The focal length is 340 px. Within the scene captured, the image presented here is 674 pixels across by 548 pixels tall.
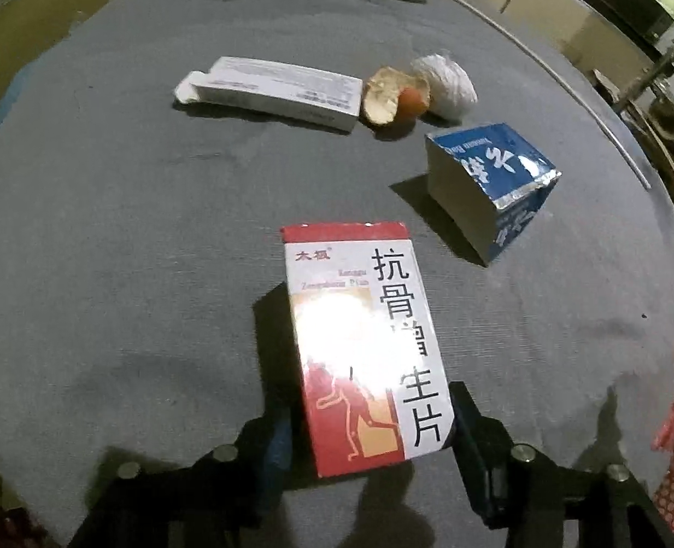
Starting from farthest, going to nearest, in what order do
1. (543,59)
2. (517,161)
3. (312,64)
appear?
1. (543,59)
2. (312,64)
3. (517,161)

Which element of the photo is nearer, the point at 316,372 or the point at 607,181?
the point at 316,372

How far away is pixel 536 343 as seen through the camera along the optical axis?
0.17 metres

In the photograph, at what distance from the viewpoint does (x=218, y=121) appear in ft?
0.61

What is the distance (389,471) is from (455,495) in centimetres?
3.7

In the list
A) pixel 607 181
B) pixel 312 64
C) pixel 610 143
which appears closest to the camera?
pixel 312 64

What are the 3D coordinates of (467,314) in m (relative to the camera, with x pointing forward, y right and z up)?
(0.165, 0.067, -0.020)

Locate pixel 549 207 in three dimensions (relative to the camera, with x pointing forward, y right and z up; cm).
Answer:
(21.7, 16.0, 5.5)

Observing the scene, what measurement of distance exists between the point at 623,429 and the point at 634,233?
0.21 meters

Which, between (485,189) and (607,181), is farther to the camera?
(607,181)

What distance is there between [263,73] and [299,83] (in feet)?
0.09

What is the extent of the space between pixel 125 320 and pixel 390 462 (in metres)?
0.13

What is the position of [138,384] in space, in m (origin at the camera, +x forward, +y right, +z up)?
(0.122, -0.088, -0.045)

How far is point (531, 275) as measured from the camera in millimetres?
185

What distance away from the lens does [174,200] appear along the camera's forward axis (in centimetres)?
16.0

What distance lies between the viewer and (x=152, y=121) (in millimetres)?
179

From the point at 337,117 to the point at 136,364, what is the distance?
17.4 centimetres

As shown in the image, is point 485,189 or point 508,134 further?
point 508,134

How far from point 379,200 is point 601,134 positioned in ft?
1.27

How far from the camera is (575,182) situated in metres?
0.24

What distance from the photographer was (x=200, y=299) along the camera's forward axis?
0.468 feet

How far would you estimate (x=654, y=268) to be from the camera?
23.3cm

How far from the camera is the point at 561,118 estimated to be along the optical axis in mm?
297
